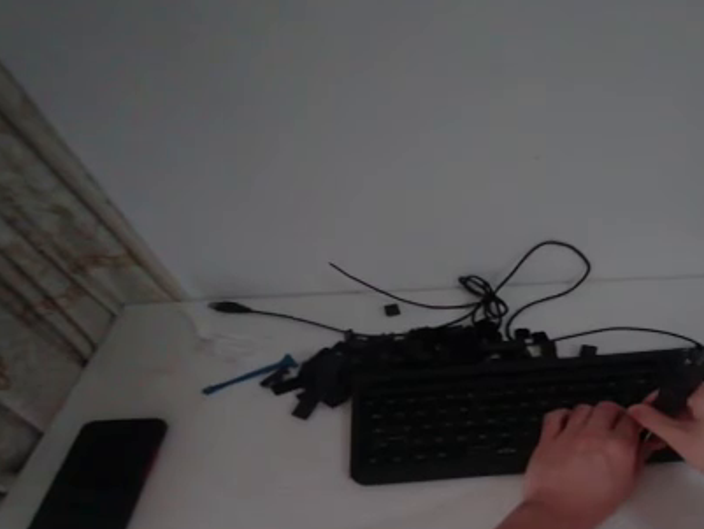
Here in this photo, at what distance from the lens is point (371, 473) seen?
42.5 cm

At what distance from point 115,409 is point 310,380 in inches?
7.26

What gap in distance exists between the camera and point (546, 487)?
13.37 inches

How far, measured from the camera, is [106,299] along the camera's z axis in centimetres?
67.5

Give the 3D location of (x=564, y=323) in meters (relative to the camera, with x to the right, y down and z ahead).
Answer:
(0.220, 0.076, 0.539)

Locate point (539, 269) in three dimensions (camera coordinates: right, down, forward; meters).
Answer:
(0.204, 0.004, 0.587)

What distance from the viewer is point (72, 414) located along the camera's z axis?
1.820ft

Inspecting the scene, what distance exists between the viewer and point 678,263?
57.1 cm

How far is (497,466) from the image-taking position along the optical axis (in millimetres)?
408

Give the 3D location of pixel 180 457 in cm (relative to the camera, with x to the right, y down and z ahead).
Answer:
(-15.1, 22.5, 48.4)

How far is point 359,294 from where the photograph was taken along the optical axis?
0.64 metres

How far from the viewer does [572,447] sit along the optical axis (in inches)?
14.20

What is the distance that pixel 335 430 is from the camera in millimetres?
480
